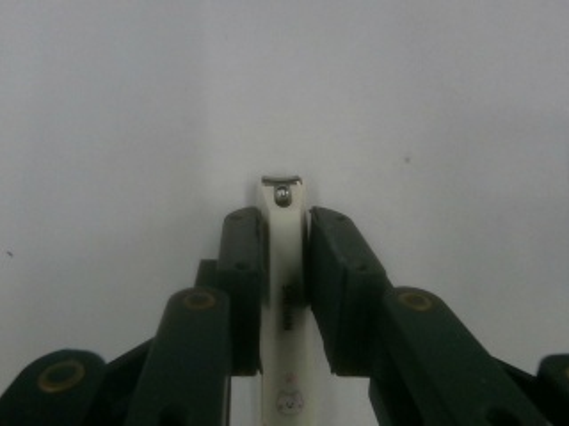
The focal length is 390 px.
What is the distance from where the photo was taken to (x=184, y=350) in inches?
2.11

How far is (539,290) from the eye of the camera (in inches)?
4.79

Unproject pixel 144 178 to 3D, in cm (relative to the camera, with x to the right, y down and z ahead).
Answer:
(-4.1, -1.0, 11.0)

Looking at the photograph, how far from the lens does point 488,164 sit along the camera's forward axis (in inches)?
4.85

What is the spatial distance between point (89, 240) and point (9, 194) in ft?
0.089

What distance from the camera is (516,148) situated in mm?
125

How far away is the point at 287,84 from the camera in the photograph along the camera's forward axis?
0.386ft

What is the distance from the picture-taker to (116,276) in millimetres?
107

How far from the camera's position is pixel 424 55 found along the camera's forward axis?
0.406 feet

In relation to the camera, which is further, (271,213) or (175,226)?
(175,226)

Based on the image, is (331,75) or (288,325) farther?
(331,75)

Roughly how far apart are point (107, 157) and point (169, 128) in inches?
0.79

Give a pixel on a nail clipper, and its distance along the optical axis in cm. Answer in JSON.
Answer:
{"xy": [283, 293], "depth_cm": 8.7}

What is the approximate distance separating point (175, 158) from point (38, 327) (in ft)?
0.202

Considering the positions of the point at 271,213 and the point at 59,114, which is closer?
the point at 271,213

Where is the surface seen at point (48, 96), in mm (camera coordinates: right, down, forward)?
(-70, -35, 109)

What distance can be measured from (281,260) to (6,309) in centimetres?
8.1

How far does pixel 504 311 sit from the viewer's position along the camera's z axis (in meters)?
0.120
